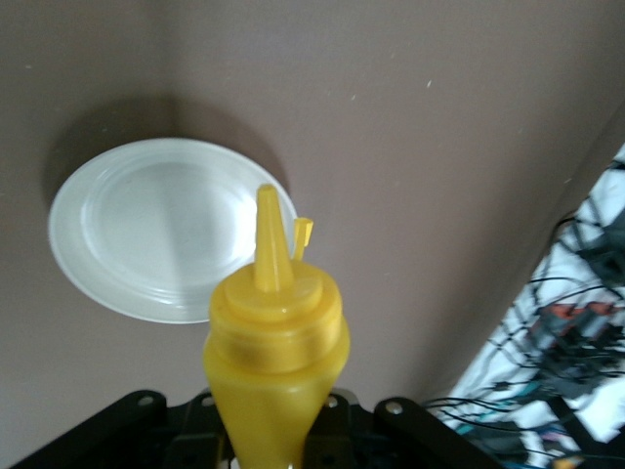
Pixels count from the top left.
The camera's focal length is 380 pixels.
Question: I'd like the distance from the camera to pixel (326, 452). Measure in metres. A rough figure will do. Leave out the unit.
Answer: 0.09

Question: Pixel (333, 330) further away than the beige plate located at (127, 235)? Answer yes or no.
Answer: No

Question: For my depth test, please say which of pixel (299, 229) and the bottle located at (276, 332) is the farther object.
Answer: pixel (299, 229)

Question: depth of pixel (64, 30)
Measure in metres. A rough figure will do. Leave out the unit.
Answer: 0.24

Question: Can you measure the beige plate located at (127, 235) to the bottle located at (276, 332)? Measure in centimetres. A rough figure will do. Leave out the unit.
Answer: 28

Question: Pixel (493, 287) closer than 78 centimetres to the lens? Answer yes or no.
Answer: Yes

